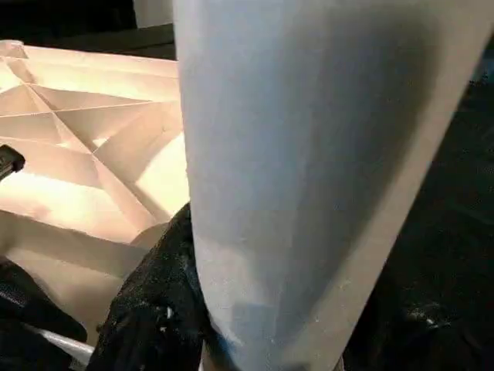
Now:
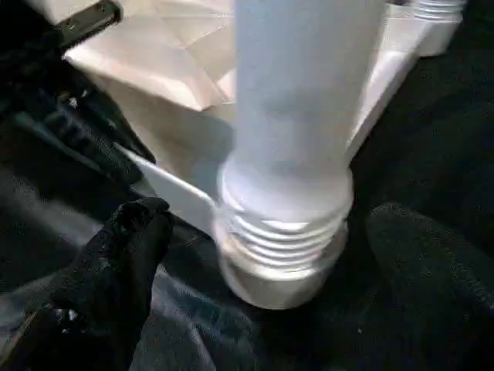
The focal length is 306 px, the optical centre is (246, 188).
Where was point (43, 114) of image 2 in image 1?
out of view
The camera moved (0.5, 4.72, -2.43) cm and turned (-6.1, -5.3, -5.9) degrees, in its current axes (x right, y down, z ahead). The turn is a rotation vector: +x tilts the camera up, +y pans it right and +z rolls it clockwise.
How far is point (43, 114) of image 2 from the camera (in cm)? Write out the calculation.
Match in image 1: out of view, so can't triangulate
Estimated depth: about 17.7 cm
